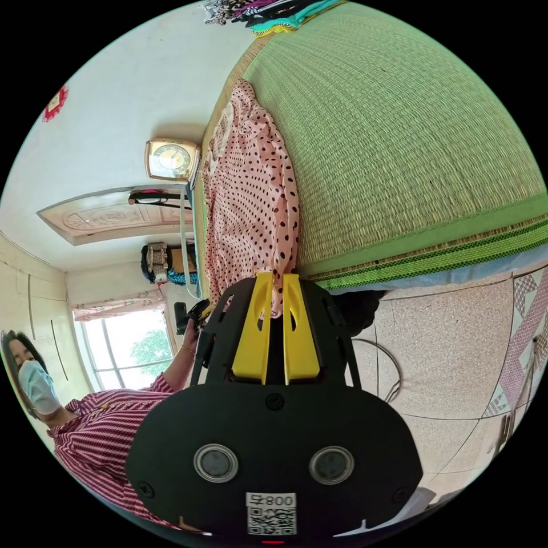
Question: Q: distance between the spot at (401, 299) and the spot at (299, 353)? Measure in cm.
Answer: It's about 72.4 cm.

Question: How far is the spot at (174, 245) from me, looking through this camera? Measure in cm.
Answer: Roughly 228.1 cm from the viewpoint.

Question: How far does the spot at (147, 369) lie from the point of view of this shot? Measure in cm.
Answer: Around 229.4 cm.

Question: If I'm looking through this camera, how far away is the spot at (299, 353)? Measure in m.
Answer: It's roughly 0.068 m from the lens.

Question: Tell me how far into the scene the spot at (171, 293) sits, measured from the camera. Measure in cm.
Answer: Its depth is about 261.1 cm.

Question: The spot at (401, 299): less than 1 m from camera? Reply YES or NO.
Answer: YES

